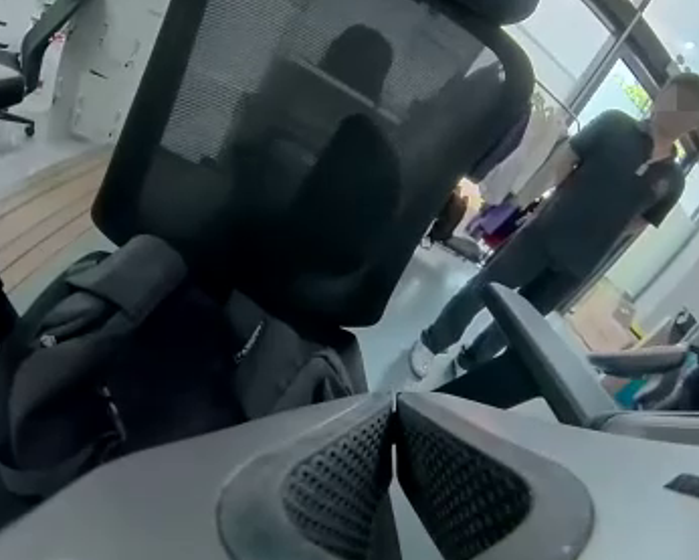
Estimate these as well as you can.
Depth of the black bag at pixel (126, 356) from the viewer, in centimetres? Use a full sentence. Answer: From the lens, the black bag at pixel (126, 356) is about 24.0 cm away.
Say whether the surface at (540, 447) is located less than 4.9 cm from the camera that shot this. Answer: No.
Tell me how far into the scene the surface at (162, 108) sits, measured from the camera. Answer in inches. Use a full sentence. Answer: The surface at (162, 108) appears at a camera distance of 13.0 in.
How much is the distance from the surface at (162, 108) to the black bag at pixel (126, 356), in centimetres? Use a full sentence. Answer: The black bag at pixel (126, 356) lies at a distance from the surface at (162, 108) of about 30.1 cm.
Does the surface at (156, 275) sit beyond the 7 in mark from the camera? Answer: Yes.
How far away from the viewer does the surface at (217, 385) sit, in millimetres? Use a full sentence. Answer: The range from the camera to the surface at (217, 385) is 291 mm.
